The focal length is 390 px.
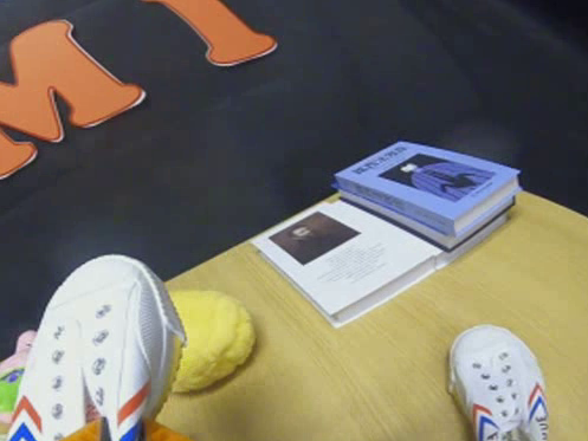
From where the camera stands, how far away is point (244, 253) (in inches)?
26.77

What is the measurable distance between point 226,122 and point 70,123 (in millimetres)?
285

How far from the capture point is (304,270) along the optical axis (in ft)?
1.698

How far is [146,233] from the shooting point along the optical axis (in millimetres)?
715

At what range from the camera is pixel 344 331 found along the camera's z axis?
16.88 inches

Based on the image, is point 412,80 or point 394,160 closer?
point 394,160

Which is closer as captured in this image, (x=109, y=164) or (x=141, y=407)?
(x=141, y=407)

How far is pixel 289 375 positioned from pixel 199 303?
0.139 meters

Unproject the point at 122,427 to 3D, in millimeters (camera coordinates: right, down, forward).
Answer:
(-51, 77, 100)

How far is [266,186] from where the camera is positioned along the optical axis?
779mm

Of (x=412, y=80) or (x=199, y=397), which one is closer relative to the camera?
(x=199, y=397)

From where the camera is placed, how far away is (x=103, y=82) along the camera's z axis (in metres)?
0.591

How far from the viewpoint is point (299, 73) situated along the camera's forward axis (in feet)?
2.414

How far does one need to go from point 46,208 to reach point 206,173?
0.317 metres

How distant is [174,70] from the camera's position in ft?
2.095

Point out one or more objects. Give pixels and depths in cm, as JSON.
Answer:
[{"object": "white canvas shoe", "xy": [96, 349], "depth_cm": 12.4}, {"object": "flat booklet", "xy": [348, 259], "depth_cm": 50.7}, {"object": "wooden table", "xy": [362, 438], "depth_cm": 29.5}]

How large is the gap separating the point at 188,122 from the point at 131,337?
622 mm

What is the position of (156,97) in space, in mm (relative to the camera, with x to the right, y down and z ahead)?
(-222, -261, 641)
